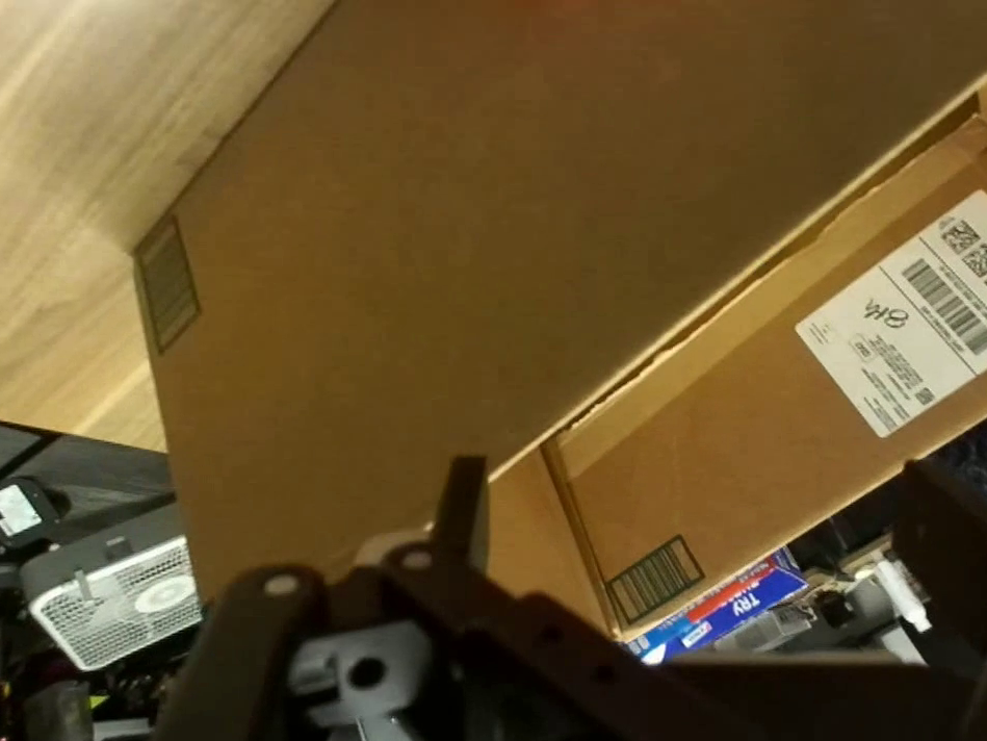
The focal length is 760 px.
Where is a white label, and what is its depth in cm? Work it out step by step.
Location: (970, 289)
Endpoints: (897, 249), (985, 371)
Size in pixels = √((985 - 897)² + (371 - 249)²) = 150 px
Physical size ≈ 9.9 cm
Depth = focal length × physical size / size in pixels = 760 × 9.9 / 150 = 50.2 cm
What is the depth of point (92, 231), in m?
0.432
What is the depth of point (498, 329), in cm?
27.5
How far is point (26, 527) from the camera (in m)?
1.945
